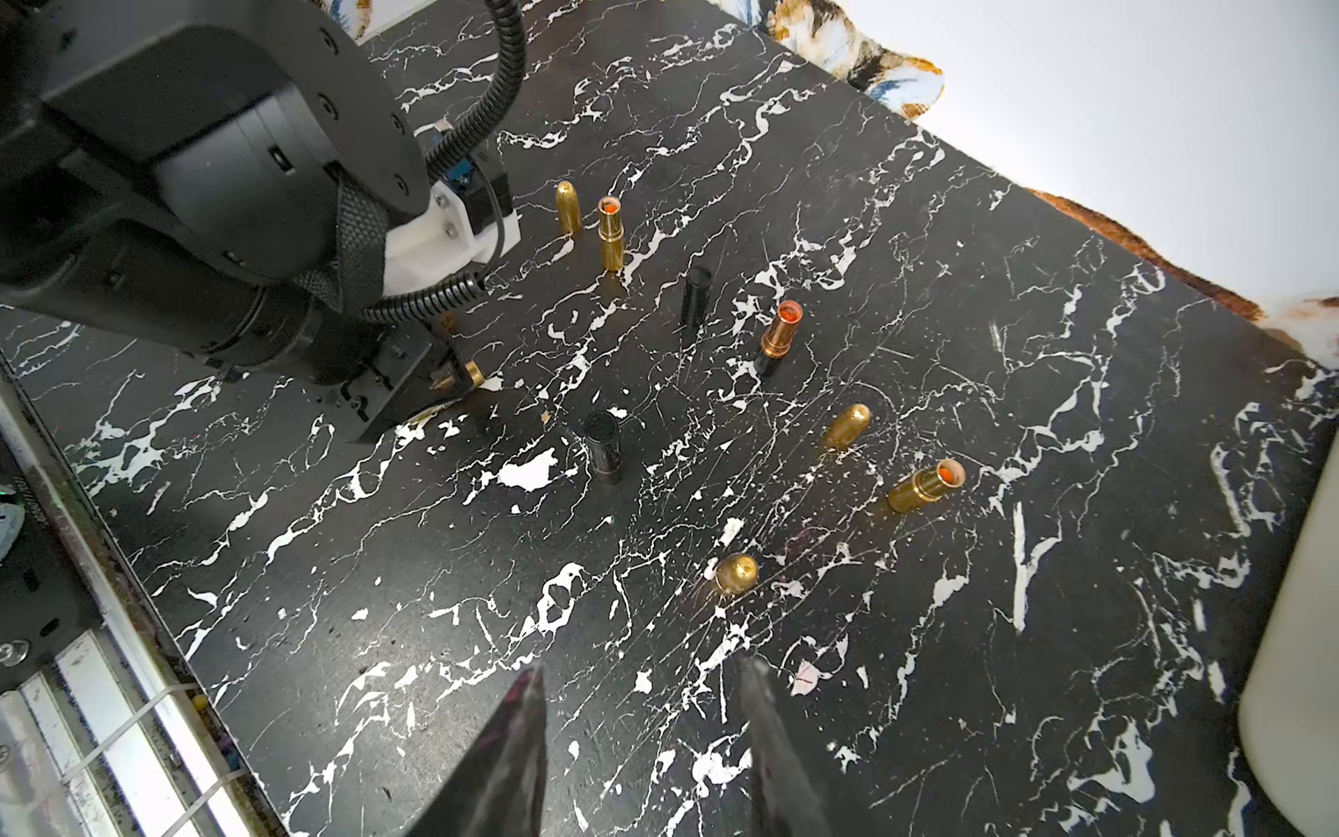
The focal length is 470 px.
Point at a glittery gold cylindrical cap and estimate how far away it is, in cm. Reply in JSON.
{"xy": [848, 425], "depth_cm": 31.8}
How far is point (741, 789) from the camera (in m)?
0.266
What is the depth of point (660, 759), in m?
0.271
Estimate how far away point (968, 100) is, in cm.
44.6
